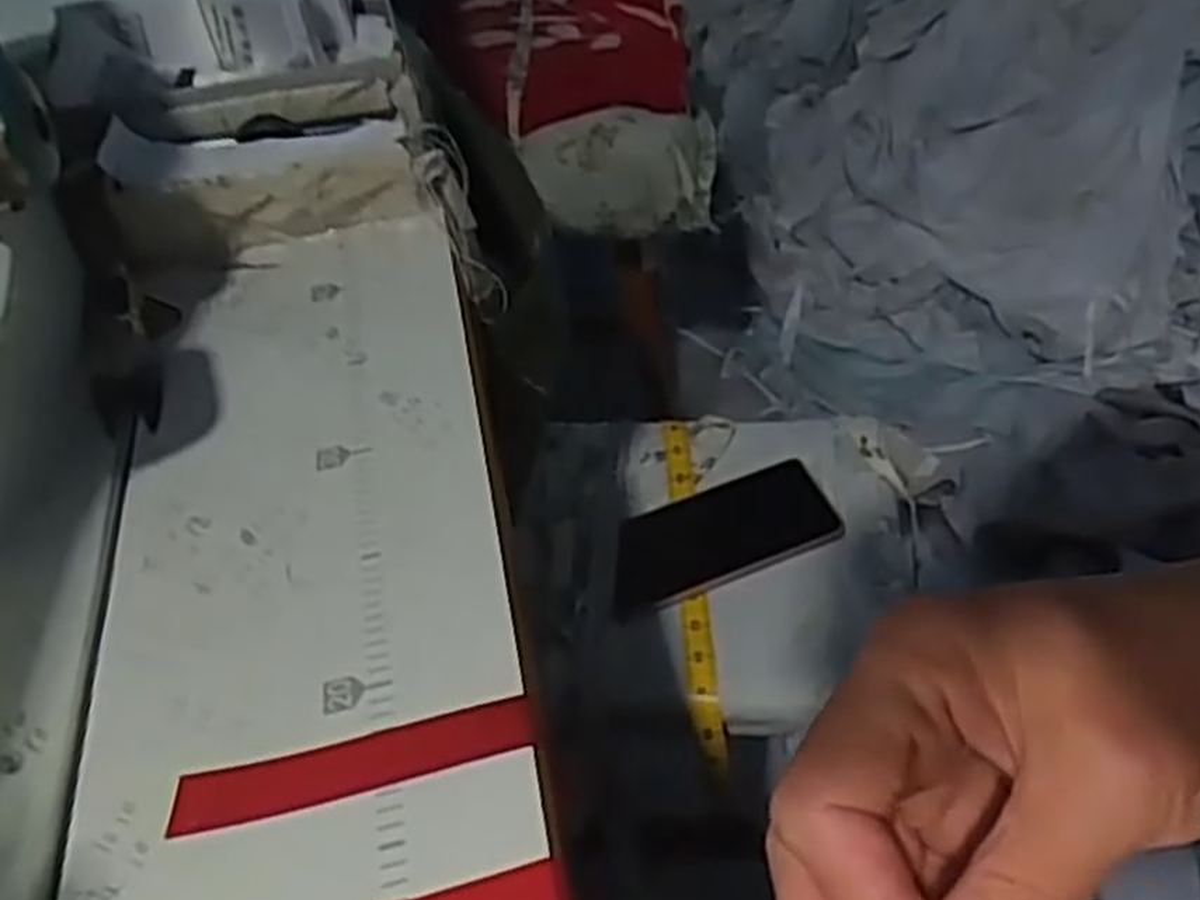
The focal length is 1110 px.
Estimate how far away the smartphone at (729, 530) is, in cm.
74.5
